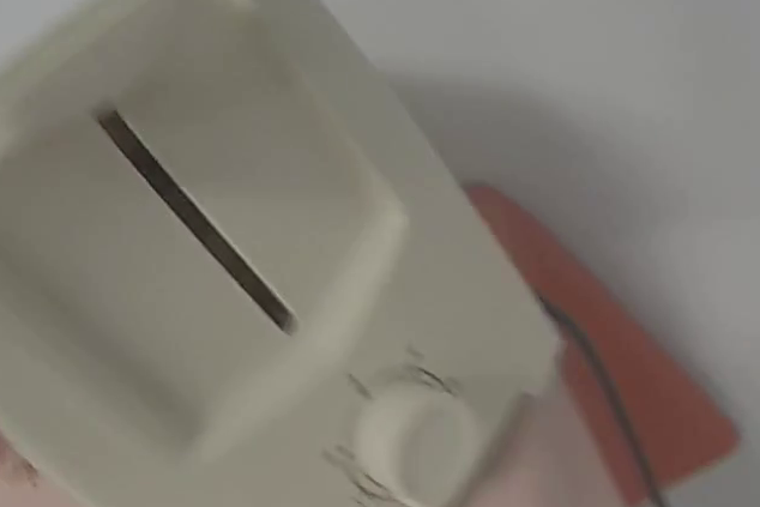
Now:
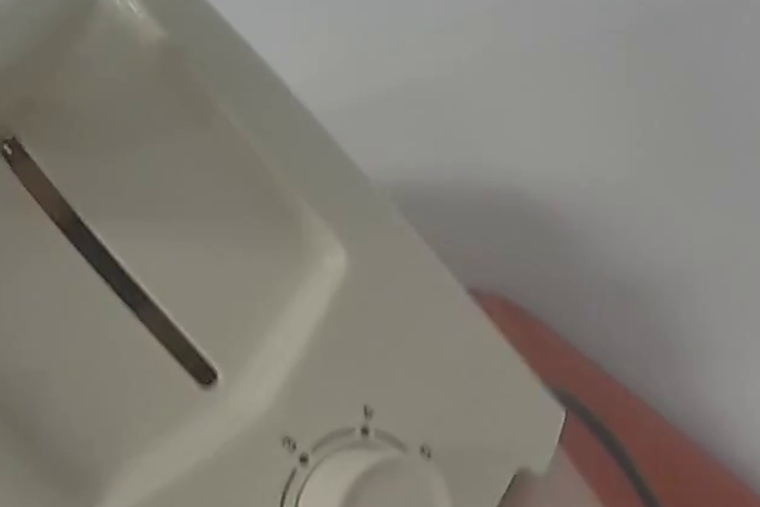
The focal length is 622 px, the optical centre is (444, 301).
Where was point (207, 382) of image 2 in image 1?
[288, 328]
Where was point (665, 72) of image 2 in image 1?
[691, 10]
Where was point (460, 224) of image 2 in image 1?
[474, 124]
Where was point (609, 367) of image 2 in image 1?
[592, 267]
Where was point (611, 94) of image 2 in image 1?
[636, 22]
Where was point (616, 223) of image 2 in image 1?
[620, 141]
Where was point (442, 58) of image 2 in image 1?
out of view
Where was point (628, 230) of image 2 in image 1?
[630, 149]
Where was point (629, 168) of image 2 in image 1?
[641, 93]
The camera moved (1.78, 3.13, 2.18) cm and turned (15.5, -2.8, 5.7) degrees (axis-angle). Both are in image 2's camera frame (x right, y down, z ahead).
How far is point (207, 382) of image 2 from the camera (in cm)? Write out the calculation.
Match in image 1: (288, 328)
Lens distortion: too large to triangulate
Depth by eye ≈ 11.5 cm
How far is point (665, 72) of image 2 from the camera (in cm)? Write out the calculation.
Match in image 1: (691, 10)
Lens distortion: too large to triangulate
Depth by eye ≈ 26.7 cm
